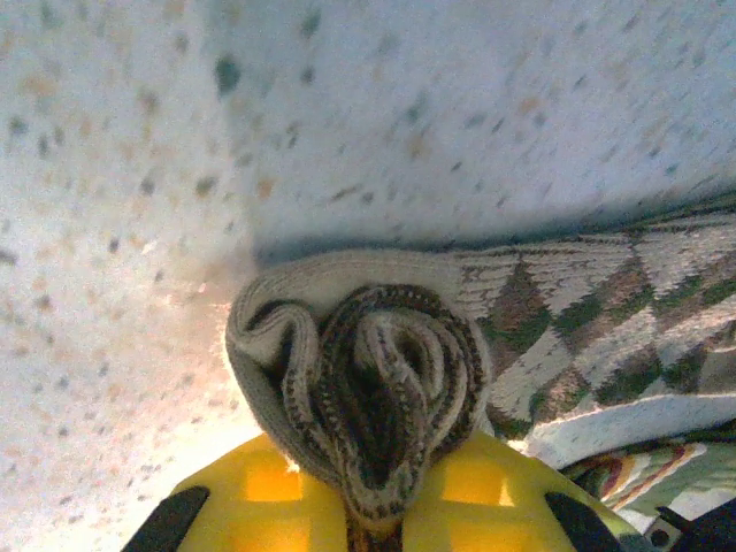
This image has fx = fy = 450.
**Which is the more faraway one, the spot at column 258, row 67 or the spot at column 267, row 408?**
spot at column 267, row 408

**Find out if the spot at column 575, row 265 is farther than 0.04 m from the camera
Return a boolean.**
True

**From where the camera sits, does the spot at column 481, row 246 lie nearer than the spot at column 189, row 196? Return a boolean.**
False

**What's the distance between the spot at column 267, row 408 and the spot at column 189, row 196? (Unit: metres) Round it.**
0.04

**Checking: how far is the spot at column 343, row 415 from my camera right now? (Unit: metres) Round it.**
0.08

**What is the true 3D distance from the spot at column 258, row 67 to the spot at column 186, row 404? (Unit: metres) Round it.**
0.07

